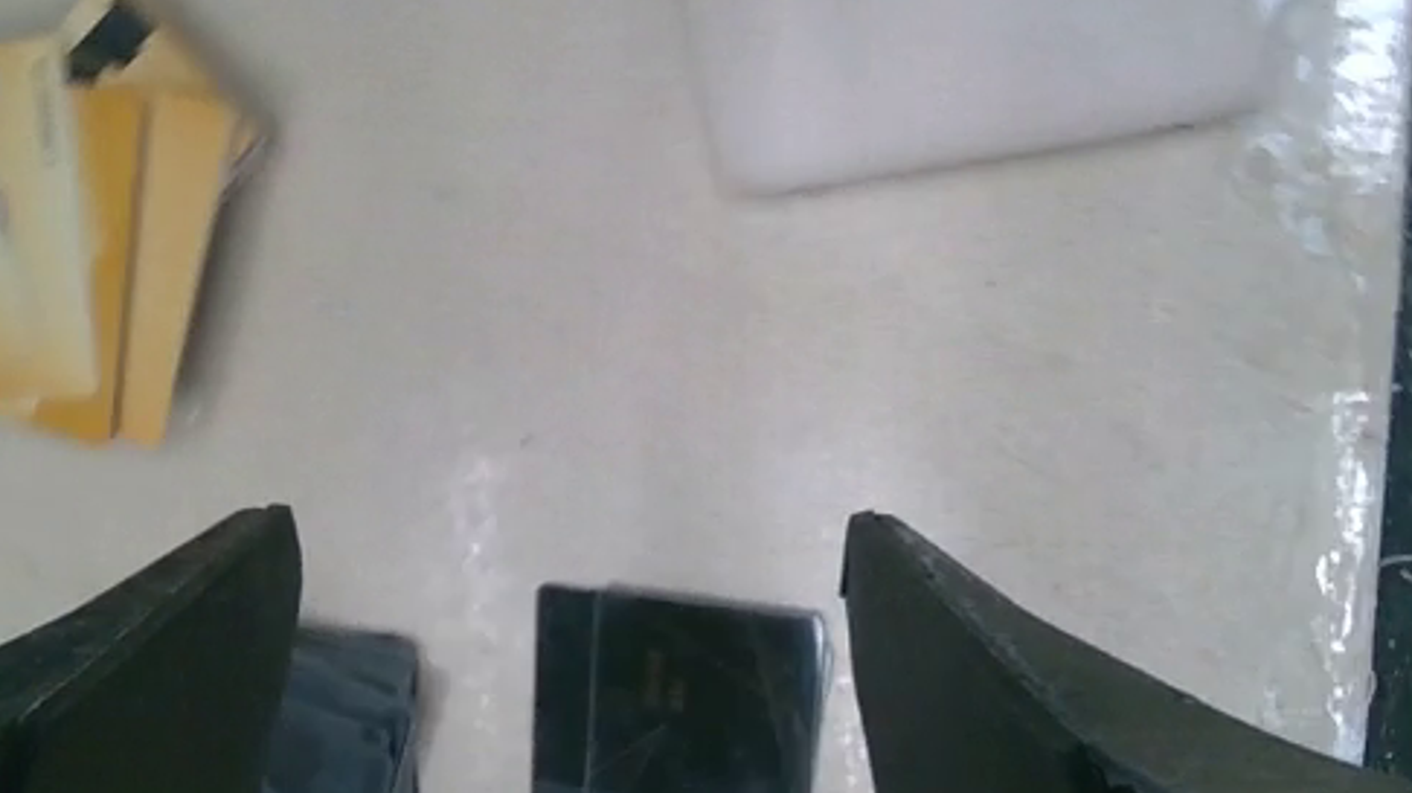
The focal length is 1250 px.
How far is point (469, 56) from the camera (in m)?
0.290
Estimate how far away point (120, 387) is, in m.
0.300
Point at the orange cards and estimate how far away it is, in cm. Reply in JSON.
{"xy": [7, 236], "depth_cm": 30.1}
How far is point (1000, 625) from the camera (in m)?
0.103
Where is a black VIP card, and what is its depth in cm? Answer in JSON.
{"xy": [675, 759], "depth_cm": 29.9}
